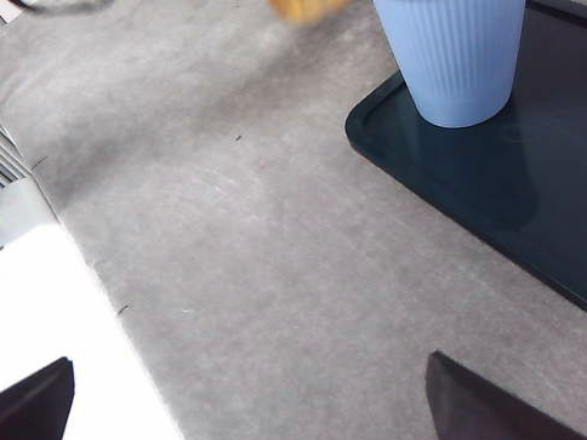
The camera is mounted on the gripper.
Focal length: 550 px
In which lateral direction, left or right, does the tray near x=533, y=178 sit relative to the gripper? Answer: right
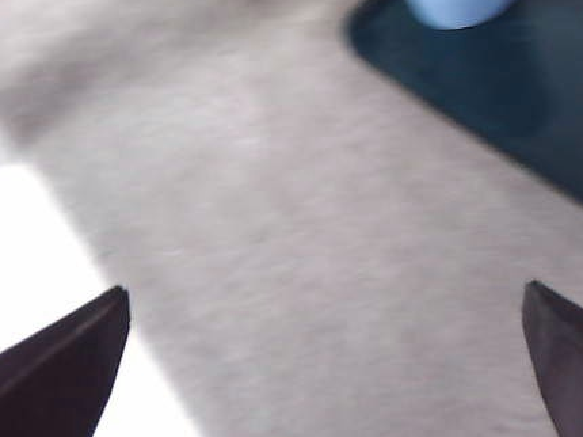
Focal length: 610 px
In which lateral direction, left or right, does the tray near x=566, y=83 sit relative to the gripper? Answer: right
